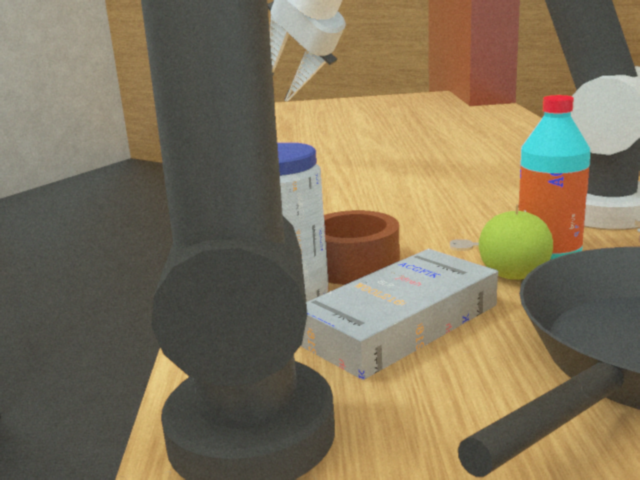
The spot at (42, 179) is how far from the box at pixel (397, 311)?
a) 2.26m b) 3.87m c) 6.63m
b)
How far apart, point to point, are the key at pixel (462, 245) and the bottle at pixel (556, 175)?
a) 0.14m b) 0.37m c) 0.23m
a)
The key at pixel (462, 245) is how far from the camera?
a) 0.81m b) 0.47m c) 1.39m
a)
how far past the box at pixel (397, 311) is the bottle at pixel (556, 175), depth-wise
a) 0.49m b) 0.24m c) 0.12m
c)
Tell me if the spot at (531, 55) is farther away than the spot at (79, 209).
a) Yes b) No
b)
